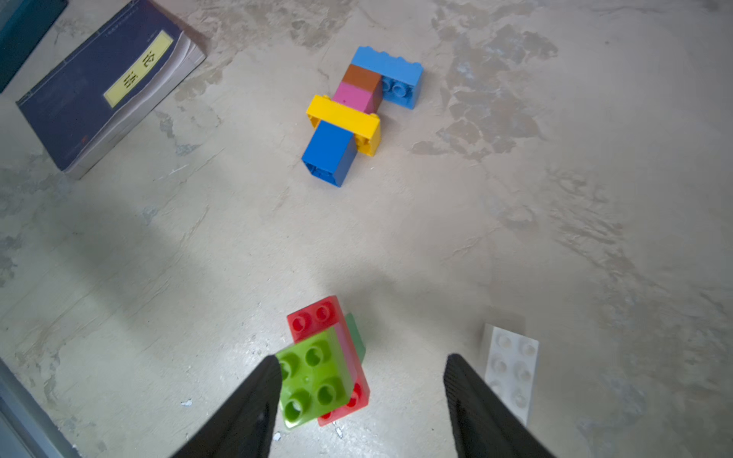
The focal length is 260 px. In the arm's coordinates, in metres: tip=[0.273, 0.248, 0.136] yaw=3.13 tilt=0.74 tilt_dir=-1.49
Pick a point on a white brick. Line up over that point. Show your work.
White brick: pixel (512, 368)
Where the gripper would land: (375, 334)
Offset right in the picture ≈ 0.099 m
Offset up in the picture ≈ -0.018 m
Picture right, in the arm's axes = (cos(yaw), sin(yaw)) = (cos(3.13), sin(3.13)) = (-1.000, 0.012)
Picture up, in the arm's axes = (-sin(yaw), cos(yaw)) = (-0.012, -1.000)
Move = offset right · picture right + offset up · picture up = 0.099 · (-1.000, 0.012) + (-0.018) · (-0.012, -1.000) = (-0.099, 0.019) m
New position = tip + move = (0.273, 0.248) + (-0.099, 0.019) = (0.174, 0.267) m
Length of the move = √((-0.099)² + 0.019²) = 0.101 m
Lined up before moving (within 0.02 m)? 0.101 ≥ 0.02, so no
